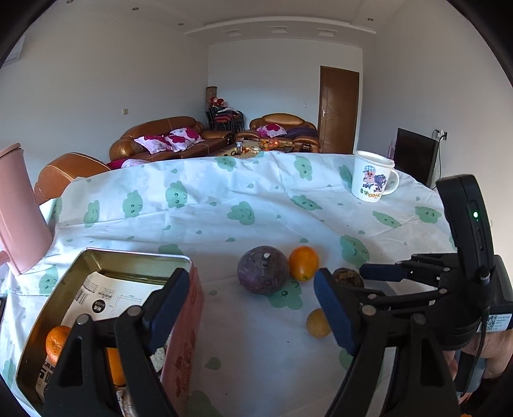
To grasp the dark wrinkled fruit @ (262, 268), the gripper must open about 4.9 centimeters.
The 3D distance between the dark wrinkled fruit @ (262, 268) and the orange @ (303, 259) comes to 5.2 centimeters.
